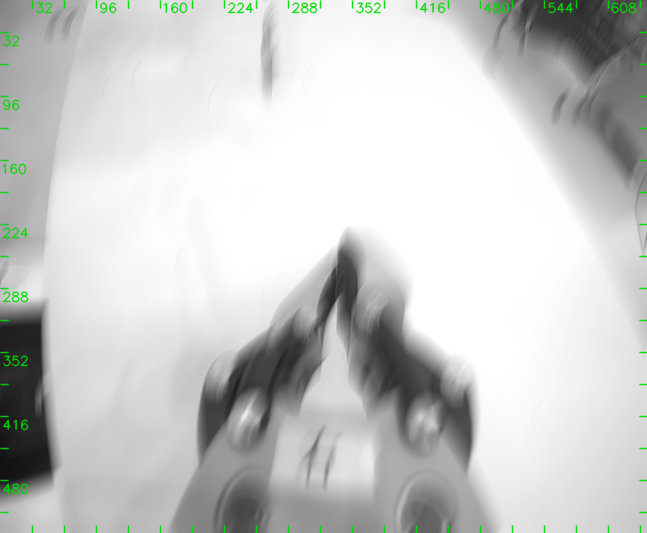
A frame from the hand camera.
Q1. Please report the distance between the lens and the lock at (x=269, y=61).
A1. I'd estimate 25.8 cm.

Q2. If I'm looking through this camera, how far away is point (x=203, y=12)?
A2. The camera is 31.6 cm from point (x=203, y=12).

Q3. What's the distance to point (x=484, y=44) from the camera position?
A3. About 206.6 cm.

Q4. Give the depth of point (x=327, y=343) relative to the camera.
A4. That's 18.9 cm.

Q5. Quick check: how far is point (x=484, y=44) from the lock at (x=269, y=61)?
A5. Best guess: 294.5 cm.

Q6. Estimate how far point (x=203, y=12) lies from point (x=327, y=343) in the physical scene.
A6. Around 47.0 cm, point to point.

